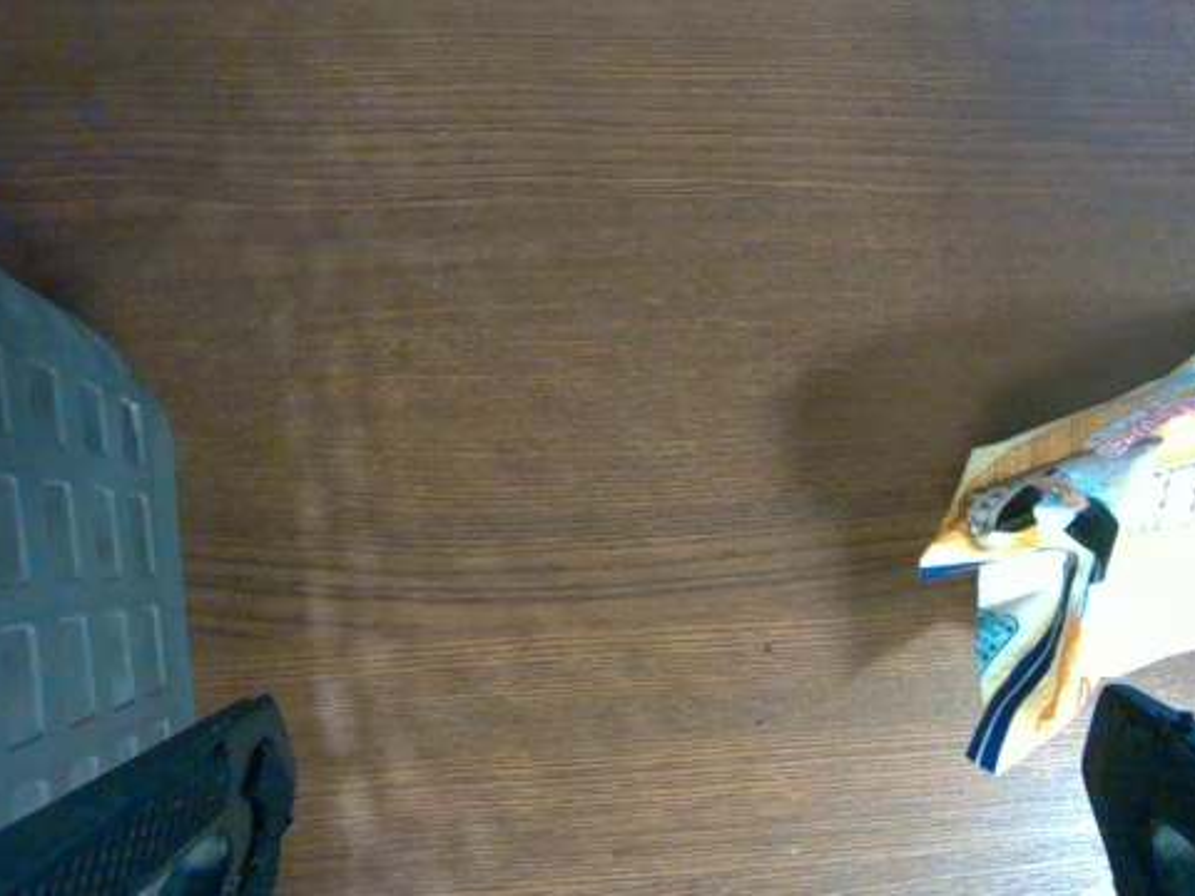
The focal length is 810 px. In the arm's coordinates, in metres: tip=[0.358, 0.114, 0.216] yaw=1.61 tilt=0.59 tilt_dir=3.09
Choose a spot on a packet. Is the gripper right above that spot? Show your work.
Packet: pixel (1176, 526)
Spot straight below the gripper: (654, 611)
Gap right in the picture ≈ 0.191 m
Gap up in the picture ≈ 0.035 m
Picture right, in the arm's axes = (cos(yaw), sin(yaw)) = (cos(1.61), sin(1.61)) = (-0.039, 0.999)
Picture up, in the arm's axes = (-sin(yaw), cos(yaw)) = (-0.999, -0.039)
Move = gap right × picture right + gap up × picture up = 0.191 × (-0.039, 0.999) + 0.035 × (-0.999, -0.039) = (-0.042, 0.189) m
Goal = tip + move = (0.358, 0.114) + (-0.042, 0.189) = (0.316, 0.303) m
Distance to move = √((-0.042)² + 0.189²) = 0.194 m
Lined up (within 0.02 m)? 0.194 ≥ 0.02, so no
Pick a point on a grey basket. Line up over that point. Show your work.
Grey basket: pixel (41, 625)
Spot straight below the gripper: (654, 611)
Gap right in the picture ≈ -0.166 m
Gap up in the picture ≈ 0.001 m
Picture right, in the arm's axes = (cos(yaw), sin(yaw)) = (cos(1.61), sin(1.61)) = (-0.039, 0.999)
Picture up, in the arm's axes = (-sin(yaw), cos(yaw)) = (-0.999, -0.039)
Move = gap right × picture right + gap up × picture up = -0.166 × (-0.039, 0.999) + 0.001 × (-0.999, -0.039) = (0.005, -0.166) m
Goal = tip + move = (0.358, 0.114) + (0.005, -0.166) = (0.363, -0.052) m
Distance to move = √(0.005² + (-0.166)²) = 0.166 m
Lined up already (within 0.02 m)? 0.166 ≥ 0.02, so no
